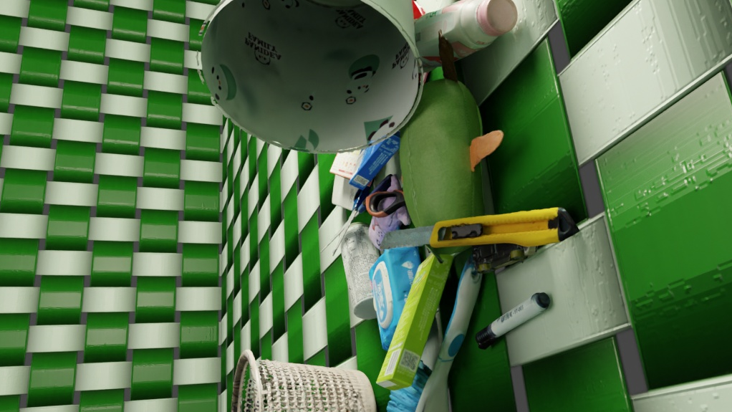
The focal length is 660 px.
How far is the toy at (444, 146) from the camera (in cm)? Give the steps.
Edge pixels: (438, 33), (431, 234)
Actual span parallel to the image plane ≈ 22.5 cm
Span in the image = √((438 - 431)² + (234 - 33)²) = 201 px
Distance from the camera = focal length × actual span / span in the image = 660 × 22.5 / 201 = 73.9 cm
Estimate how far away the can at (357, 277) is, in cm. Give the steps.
Edge pixels: (355, 222), (370, 319)
Actual span parallel to the image plane ≈ 15.0 cm
Span in the image = √((370 - 355)² + (319 - 222)²) = 98 px
Distance from the camera = focal length × actual span / span in the image = 660 × 15.0 / 98 = 101.0 cm
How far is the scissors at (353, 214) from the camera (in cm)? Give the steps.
Edge pixels: (393, 174), (329, 255)
Actual span parallel to the image plane ≈ 15.8 cm
Span in the image = √((393 - 329)² + (255 - 174)²) = 103 px
Distance from the camera = focal length × actual span / span in the image = 660 × 15.8 / 103 = 101.2 cm
